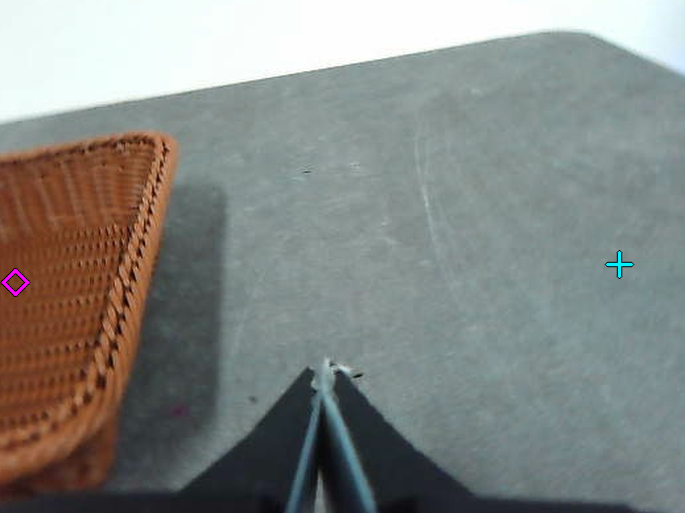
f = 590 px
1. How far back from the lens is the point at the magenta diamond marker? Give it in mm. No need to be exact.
374
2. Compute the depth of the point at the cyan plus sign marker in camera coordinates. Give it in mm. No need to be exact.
344
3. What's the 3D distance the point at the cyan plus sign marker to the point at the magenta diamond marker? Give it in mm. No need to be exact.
366
